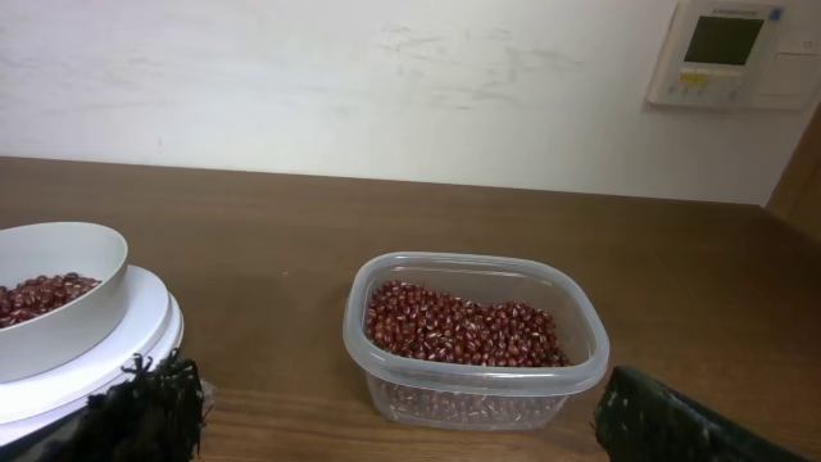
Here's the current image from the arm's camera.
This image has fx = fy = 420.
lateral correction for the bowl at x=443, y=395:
Right.
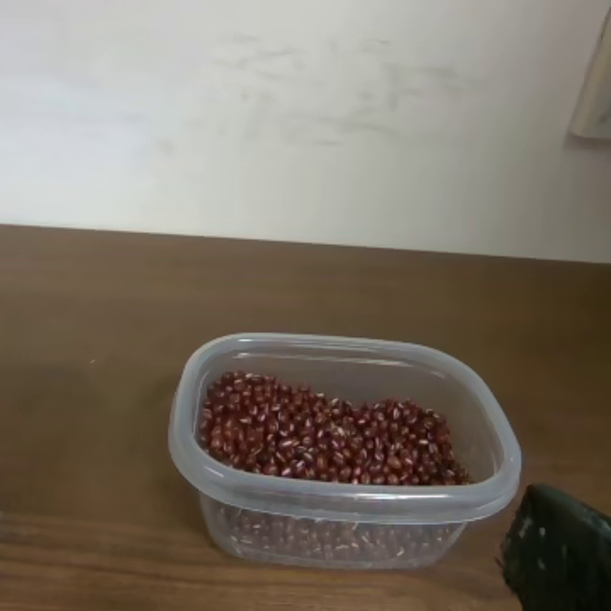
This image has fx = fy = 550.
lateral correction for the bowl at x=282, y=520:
Right.
